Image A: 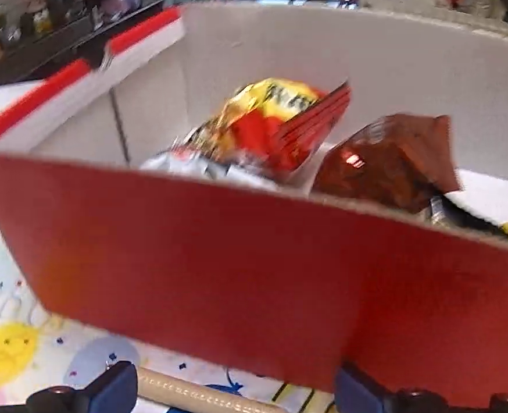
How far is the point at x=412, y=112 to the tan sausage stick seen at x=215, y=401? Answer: 23.2cm
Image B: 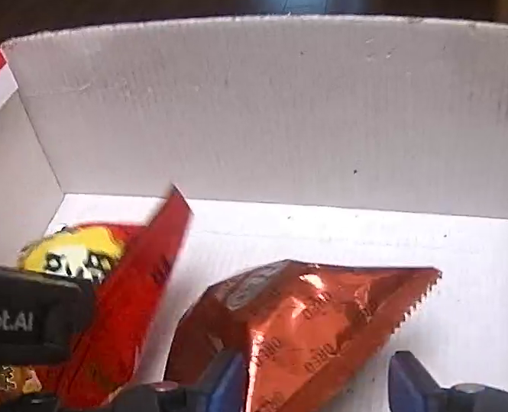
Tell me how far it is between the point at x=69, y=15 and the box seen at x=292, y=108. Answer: 216.5cm
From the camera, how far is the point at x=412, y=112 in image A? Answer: 28.8cm
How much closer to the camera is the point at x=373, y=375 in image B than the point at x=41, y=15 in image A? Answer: 230.6cm
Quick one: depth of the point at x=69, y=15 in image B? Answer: 216.7cm
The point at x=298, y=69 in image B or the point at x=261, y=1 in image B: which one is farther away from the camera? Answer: the point at x=261, y=1 in image B
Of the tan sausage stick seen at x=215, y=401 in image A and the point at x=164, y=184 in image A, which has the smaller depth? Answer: the point at x=164, y=184 in image A
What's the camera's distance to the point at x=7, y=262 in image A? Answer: 24.0cm
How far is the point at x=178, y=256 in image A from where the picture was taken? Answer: 13.7cm
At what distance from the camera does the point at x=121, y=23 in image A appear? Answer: 338.3cm
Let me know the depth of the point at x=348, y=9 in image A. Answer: 26.9cm
